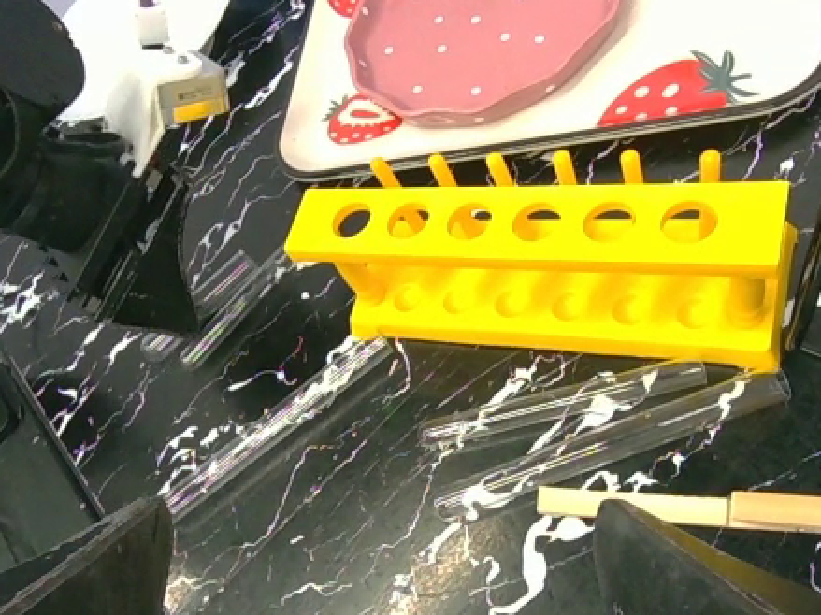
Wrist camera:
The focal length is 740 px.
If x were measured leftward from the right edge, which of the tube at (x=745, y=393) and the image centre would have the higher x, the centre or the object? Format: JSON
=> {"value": "the centre"}
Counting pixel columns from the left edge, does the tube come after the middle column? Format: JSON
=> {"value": "yes"}
